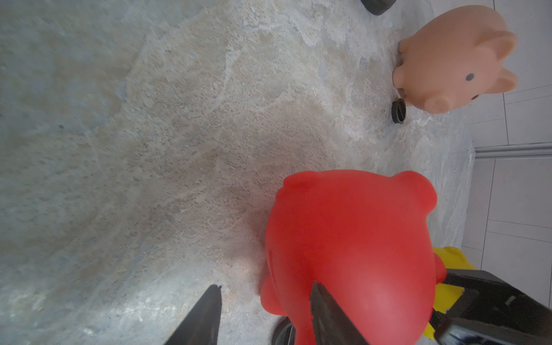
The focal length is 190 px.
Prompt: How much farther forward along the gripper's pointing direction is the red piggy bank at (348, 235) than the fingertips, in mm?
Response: 13 millimeters

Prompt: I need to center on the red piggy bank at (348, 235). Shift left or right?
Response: Right

